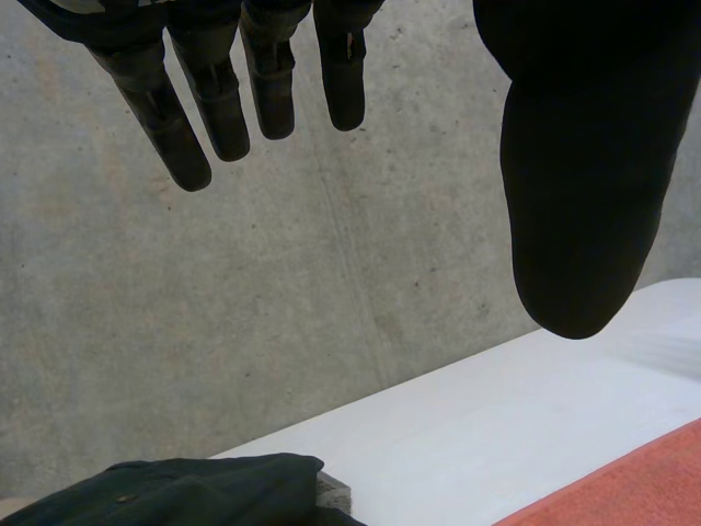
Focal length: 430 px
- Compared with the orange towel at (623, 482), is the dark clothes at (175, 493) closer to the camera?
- Yes.
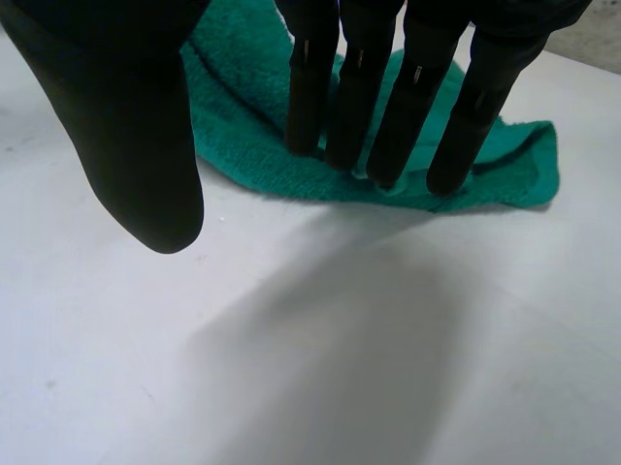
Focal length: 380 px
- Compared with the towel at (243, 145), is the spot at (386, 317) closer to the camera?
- Yes.
